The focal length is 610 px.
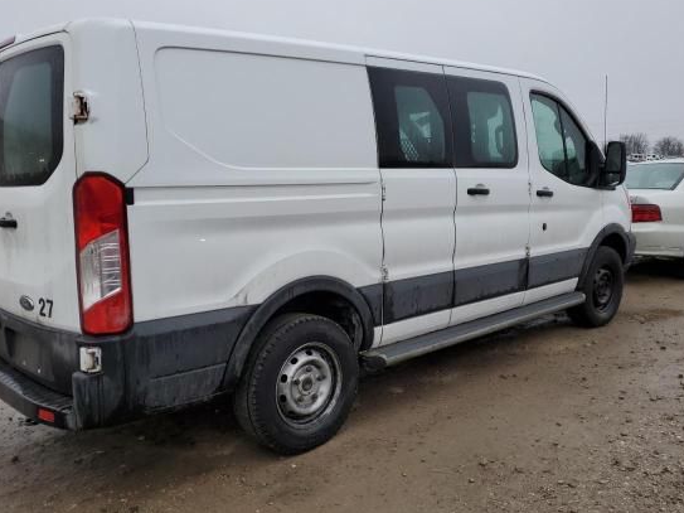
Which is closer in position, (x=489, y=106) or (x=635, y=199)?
(x=489, y=106)

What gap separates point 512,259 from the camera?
4740mm

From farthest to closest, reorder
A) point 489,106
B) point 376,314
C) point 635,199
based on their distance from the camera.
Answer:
point 635,199 > point 489,106 > point 376,314

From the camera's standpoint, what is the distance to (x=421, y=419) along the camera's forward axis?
13.0 feet

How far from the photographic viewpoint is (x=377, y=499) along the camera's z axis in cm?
304

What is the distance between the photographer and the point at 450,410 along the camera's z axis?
4.11 metres

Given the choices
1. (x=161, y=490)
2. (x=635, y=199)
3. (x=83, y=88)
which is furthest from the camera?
(x=635, y=199)

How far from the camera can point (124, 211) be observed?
8.74 feet

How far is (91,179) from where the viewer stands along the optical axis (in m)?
2.61

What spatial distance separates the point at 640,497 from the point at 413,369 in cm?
213

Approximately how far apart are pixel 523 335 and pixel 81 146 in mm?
4445

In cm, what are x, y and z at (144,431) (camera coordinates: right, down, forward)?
(-124, 109, 386)

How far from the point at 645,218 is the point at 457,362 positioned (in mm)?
4304

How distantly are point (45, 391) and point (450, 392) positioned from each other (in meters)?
2.67

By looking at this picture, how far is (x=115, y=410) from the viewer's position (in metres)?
2.74

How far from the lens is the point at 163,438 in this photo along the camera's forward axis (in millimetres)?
3775

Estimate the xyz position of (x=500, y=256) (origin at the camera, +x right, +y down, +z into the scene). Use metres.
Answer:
(1.19, 0.00, 4.64)

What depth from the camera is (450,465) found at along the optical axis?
11.0 ft

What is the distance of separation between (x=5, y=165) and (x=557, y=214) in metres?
4.05

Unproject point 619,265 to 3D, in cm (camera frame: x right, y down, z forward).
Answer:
(267, 8, 595)

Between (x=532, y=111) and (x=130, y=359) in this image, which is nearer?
(x=130, y=359)

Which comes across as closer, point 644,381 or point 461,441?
point 461,441

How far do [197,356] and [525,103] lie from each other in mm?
3332
